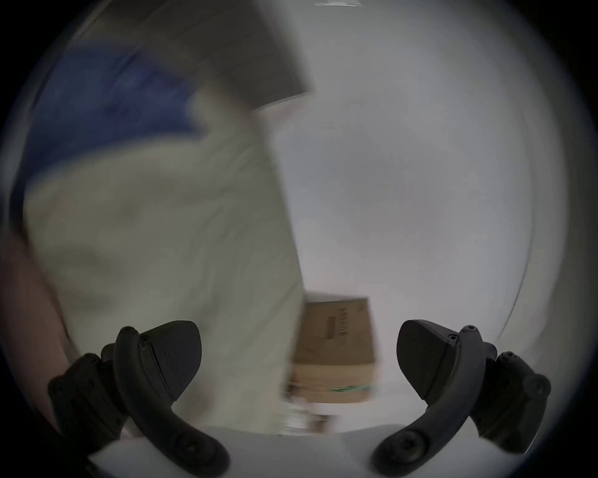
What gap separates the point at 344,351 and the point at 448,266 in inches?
40.14

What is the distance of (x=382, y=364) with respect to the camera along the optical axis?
1544 millimetres

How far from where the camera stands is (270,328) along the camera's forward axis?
68.3 centimetres

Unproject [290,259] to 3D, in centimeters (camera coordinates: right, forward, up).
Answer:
(-5.3, 101.9, -11.3)

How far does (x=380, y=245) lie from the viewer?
1130mm

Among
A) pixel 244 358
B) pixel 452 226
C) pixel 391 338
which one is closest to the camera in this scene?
pixel 244 358

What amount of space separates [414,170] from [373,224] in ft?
1.493

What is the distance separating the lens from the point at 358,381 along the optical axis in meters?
0.805

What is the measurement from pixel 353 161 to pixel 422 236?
27.28 inches

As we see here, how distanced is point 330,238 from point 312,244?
13.7 cm

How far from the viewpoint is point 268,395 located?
0.607 meters

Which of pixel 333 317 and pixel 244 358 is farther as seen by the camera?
pixel 333 317

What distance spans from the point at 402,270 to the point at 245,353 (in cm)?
115.8

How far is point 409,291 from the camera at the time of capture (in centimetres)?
119.2

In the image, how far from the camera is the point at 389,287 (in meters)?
1.219

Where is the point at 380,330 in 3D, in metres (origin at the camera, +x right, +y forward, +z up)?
(0.741, 1.371, -0.822)

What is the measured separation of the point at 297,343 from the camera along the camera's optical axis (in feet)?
2.976

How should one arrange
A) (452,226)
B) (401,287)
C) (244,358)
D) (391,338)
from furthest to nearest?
(391,338) > (401,287) > (452,226) > (244,358)

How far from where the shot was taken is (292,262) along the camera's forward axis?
107.9cm

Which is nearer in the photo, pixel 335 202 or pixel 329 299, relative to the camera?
pixel 335 202

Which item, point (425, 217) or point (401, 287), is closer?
point (425, 217)

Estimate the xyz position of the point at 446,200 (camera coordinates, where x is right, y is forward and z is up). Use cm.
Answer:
(100.4, 91.4, 27.0)

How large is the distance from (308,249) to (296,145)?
2.355 ft
